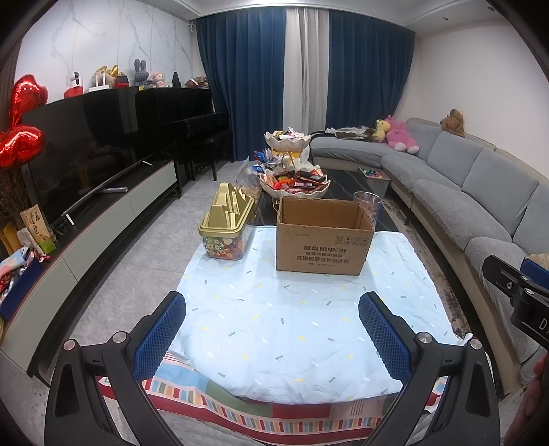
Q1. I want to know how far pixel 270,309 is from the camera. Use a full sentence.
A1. Pixel 270,309 has a depth from the camera of 45.8 cm.

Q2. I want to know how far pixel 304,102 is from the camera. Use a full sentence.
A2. Pixel 304,102 has a depth from the camera of 233.4 cm.

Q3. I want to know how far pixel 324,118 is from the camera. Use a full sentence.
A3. Pixel 324,118 has a depth from the camera of 249.2 cm.

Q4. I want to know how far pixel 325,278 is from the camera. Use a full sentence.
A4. Pixel 325,278 has a depth from the camera of 53.8 cm.

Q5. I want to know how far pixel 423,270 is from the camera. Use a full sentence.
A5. Pixel 423,270 has a depth from the camera of 53.3 cm.

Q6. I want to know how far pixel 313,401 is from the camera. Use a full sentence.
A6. Pixel 313,401 has a depth from the camera of 28.1 cm.

